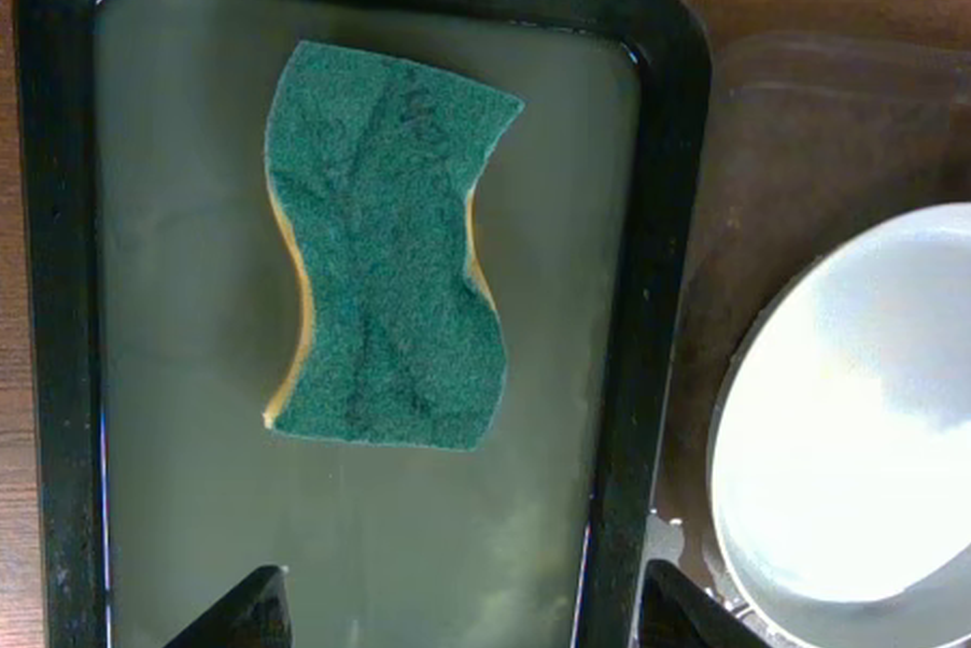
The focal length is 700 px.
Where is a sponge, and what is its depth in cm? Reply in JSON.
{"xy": [384, 125], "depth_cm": 20.1}
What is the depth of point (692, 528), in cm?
28.3
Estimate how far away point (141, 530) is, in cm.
24.0
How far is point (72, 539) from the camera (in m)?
0.214
